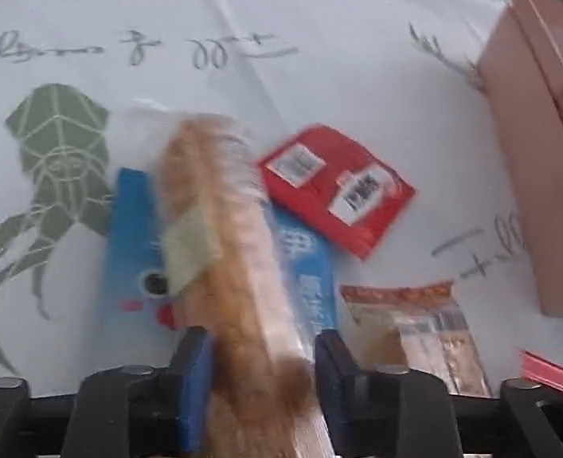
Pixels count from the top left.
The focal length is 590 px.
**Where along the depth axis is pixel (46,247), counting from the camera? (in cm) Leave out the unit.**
22.2

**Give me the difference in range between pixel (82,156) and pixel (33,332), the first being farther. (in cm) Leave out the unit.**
5.4

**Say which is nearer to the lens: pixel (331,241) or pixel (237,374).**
pixel (237,374)

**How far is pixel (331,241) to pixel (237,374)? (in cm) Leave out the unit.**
11.4

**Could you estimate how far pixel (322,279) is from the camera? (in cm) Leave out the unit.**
22.8

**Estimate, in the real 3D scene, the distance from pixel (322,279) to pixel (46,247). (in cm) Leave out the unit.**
10.9

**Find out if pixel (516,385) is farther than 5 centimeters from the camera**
Yes

